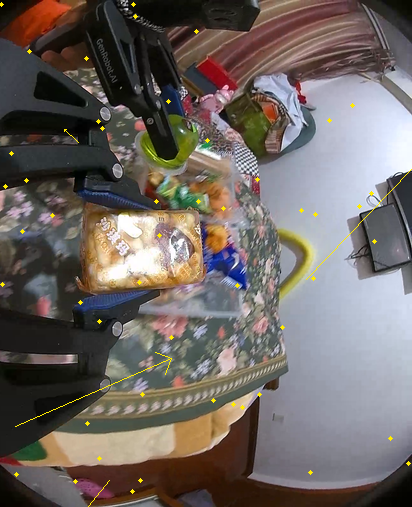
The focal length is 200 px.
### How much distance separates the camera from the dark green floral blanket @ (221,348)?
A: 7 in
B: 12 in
B

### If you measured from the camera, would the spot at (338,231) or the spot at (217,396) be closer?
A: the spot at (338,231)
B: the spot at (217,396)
B

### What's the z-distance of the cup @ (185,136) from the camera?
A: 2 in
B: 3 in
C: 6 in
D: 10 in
C

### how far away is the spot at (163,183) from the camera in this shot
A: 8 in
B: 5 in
A

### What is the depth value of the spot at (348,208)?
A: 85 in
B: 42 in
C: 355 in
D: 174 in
B

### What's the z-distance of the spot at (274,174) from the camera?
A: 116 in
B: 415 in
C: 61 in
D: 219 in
C

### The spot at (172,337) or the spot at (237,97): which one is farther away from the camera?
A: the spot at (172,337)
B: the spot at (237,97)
B

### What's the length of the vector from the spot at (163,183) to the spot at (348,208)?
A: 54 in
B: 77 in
A

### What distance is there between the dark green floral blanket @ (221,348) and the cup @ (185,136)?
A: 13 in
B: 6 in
A

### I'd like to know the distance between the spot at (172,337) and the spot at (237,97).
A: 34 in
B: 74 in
B

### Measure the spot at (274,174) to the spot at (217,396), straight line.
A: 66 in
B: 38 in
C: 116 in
A

